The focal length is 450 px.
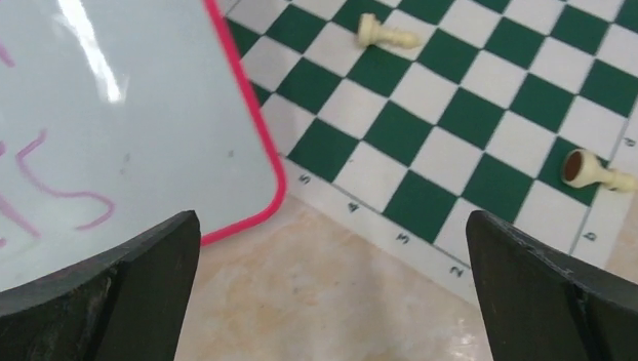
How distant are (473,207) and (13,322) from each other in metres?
0.253

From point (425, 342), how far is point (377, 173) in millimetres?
105

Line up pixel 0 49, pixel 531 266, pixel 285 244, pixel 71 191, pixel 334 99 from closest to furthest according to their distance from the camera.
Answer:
pixel 531 266
pixel 0 49
pixel 71 191
pixel 285 244
pixel 334 99

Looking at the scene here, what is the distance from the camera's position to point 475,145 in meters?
0.290

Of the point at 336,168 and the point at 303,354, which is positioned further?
the point at 336,168

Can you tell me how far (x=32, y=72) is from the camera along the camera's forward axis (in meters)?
0.208

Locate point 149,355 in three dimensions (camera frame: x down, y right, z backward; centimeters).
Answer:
(4.2, -4.1, -11.1)

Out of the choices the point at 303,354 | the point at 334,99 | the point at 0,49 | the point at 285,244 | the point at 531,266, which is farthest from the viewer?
the point at 334,99

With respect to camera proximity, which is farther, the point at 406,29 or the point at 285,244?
the point at 406,29

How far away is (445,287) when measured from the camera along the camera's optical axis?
0.859ft

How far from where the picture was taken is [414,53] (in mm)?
318

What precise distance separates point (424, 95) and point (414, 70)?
0.022 metres

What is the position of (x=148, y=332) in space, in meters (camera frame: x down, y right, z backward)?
(0.036, -0.041, -0.110)

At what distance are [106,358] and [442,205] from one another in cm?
22.3

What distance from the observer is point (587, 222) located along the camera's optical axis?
26.6 centimetres

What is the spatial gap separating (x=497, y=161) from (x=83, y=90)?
9.54 inches

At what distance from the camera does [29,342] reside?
0.070 metres

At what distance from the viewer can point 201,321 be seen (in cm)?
26.9

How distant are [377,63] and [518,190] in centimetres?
13.2

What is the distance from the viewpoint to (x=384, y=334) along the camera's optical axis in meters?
0.256

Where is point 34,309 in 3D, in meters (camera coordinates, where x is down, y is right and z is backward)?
(0.020, -0.044, -0.071)

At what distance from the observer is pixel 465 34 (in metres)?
0.321

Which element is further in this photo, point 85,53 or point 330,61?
point 330,61
